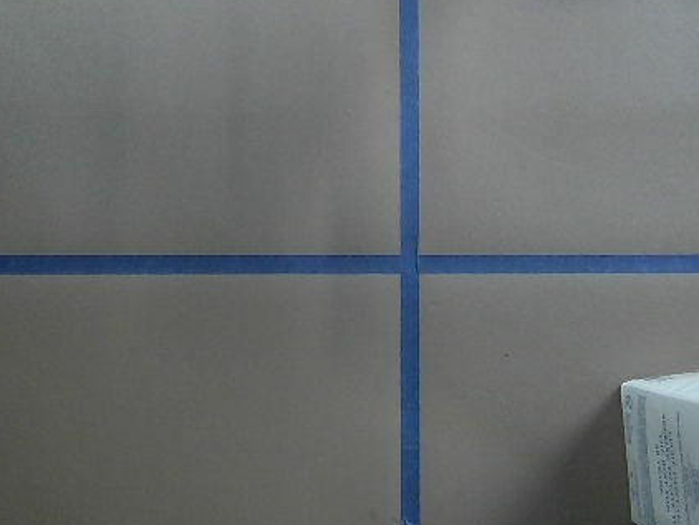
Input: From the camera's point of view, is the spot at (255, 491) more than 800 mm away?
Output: nope
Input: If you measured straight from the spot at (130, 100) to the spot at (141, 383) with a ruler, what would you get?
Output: 144 mm
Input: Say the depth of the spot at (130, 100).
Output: 401 mm
